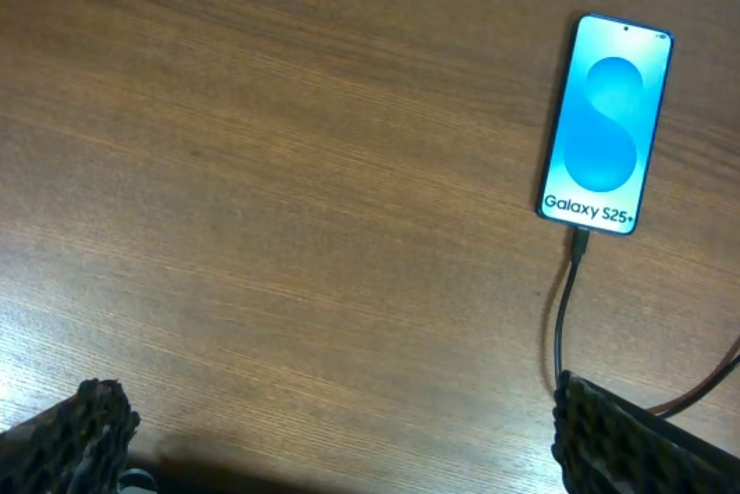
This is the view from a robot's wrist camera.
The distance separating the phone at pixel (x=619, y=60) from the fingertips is 35.9 centimeters.
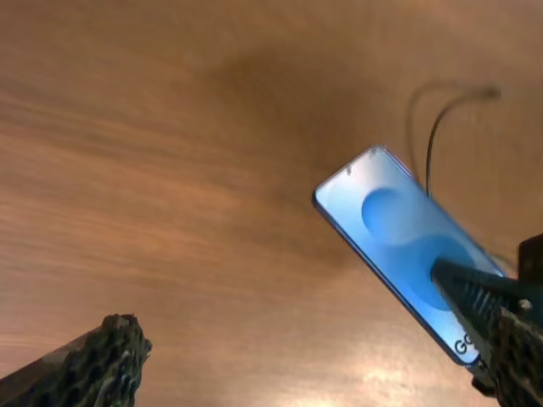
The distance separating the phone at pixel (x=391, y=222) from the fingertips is 17.9 centimeters.
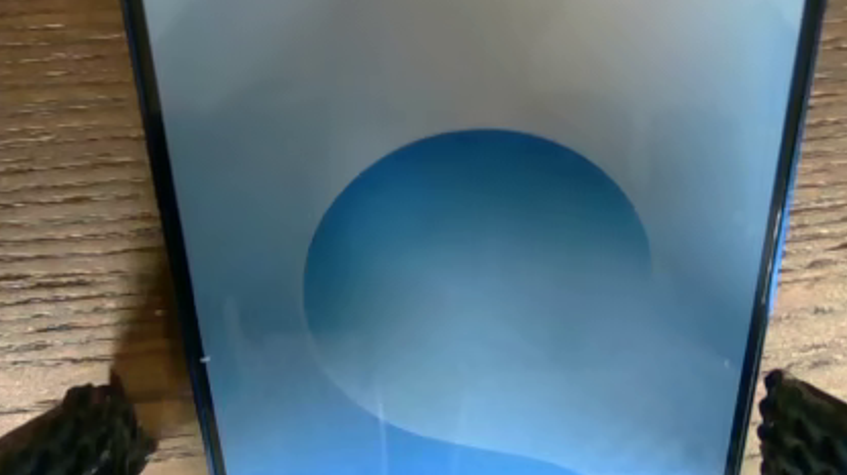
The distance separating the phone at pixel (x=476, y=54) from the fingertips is 5.3 centimeters.
